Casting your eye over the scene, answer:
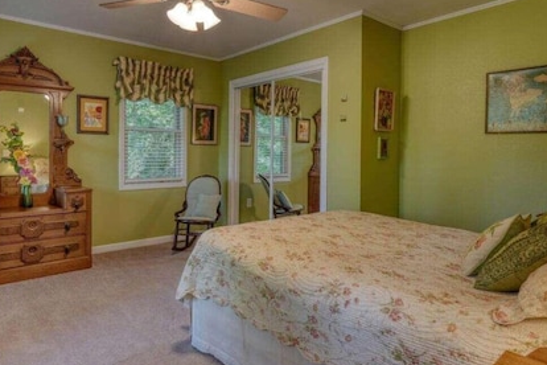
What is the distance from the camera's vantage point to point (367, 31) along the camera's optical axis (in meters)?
3.48

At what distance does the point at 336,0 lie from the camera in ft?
10.3

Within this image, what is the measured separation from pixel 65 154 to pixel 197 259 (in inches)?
99.7

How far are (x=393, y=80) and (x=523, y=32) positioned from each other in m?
1.09

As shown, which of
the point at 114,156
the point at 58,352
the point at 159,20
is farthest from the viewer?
the point at 114,156

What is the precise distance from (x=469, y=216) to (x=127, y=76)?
3941mm

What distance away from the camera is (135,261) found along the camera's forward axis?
3.90 meters

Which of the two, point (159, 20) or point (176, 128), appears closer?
point (159, 20)

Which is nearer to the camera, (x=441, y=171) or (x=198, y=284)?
(x=198, y=284)

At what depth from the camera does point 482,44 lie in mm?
3384

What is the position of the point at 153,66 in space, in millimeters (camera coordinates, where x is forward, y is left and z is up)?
(4312, 1523, 1468)

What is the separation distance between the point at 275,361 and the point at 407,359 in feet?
2.39

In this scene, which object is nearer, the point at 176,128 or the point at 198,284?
the point at 198,284

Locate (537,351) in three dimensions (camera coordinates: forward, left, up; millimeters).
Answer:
(1124, -720, -461)

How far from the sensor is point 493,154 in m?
3.41

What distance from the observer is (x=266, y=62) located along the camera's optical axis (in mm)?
4372

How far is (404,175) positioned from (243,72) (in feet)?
7.78

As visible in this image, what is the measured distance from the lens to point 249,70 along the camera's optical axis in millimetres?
4622

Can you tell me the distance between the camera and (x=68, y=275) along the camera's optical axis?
11.0 feet

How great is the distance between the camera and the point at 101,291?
3051mm

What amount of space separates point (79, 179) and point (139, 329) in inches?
84.8

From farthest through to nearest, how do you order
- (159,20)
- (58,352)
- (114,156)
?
(114,156) → (159,20) → (58,352)

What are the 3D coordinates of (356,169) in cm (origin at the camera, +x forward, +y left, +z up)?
(356, -77, 13)
